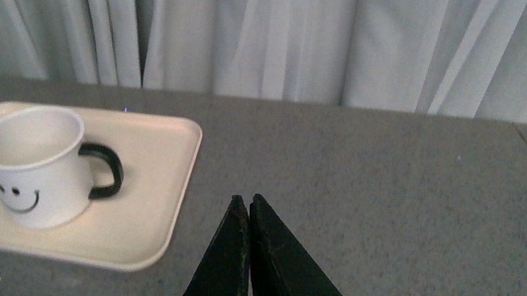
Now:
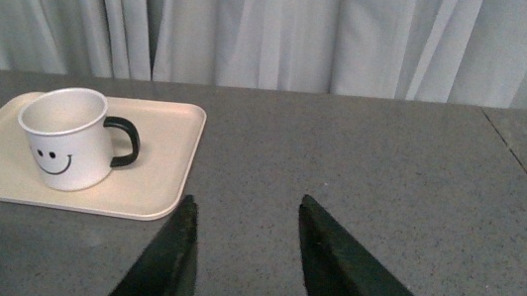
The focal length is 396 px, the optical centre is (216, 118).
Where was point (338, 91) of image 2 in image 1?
[351, 102]
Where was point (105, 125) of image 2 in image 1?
[80, 153]
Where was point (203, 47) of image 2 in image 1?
[200, 51]
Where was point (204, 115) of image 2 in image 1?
[200, 132]
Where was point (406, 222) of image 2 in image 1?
[439, 274]
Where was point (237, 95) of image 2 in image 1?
[237, 106]
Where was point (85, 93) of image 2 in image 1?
[58, 114]
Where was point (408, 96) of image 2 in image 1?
[431, 109]
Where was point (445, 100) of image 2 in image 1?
[473, 114]
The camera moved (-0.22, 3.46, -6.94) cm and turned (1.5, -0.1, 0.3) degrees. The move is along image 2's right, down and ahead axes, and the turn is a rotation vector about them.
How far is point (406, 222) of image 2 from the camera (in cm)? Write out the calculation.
Match in image 1: (439, 274)
Lens distortion: small
Without the rotation = (439, 274) rotated by (-1.5, 0.1, -0.3) degrees = (443, 285)
Parallax in y = 285 - 222 = 63 px
Pixels from centre = 285 - 118 = 167 px
Depth = (focal length * move down - pixels from centre * move ahead) / parallax = (396 * 3.46 - 167 * (-6.94)) / 63 = (1370.16 - (-1158.98)) / 63 = 2529.14 / 63 = 40.1 cm
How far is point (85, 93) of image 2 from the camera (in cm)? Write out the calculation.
Match in image 1: (58, 114)
Lens distortion: small
Without the rotation = (58, 114) rotated by (-1.5, 0.1, -0.3) degrees = (59, 125)
Parallax in y = 125 - 93 = 32 px
Pixels from centre = 125 - 118 = 7 px
Depth = (focal length * move down - pixels from centre * move ahead) / parallax = (396 * 3.46 - 7 * (-6.94)) / 32 = (1370.16 - (-48.58)) / 32 = 1418.74 / 32 = 44.3 cm
